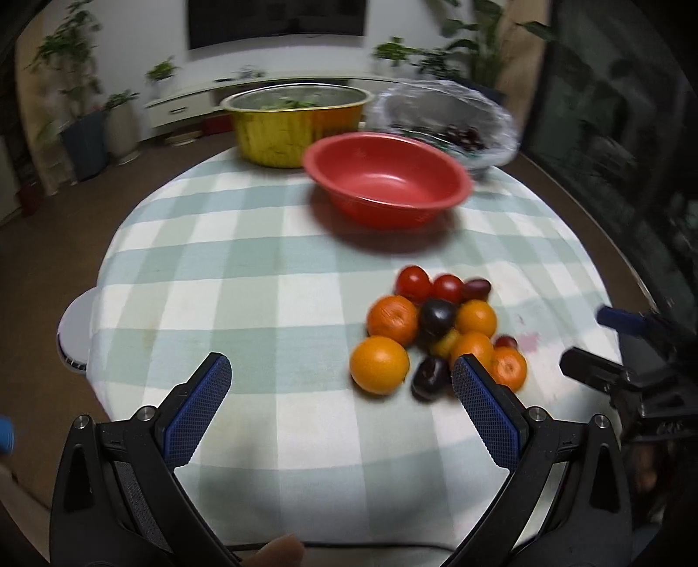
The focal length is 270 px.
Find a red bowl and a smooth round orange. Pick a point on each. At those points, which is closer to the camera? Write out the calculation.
Red bowl: at (386, 180), depth ≈ 36.0 cm
Smooth round orange: at (379, 365), depth ≈ 15.8 cm
Comparison: 15.8 < 36.0
Closer: smooth round orange
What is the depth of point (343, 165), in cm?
34.1
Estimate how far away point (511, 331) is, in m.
0.213
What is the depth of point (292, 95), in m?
0.442
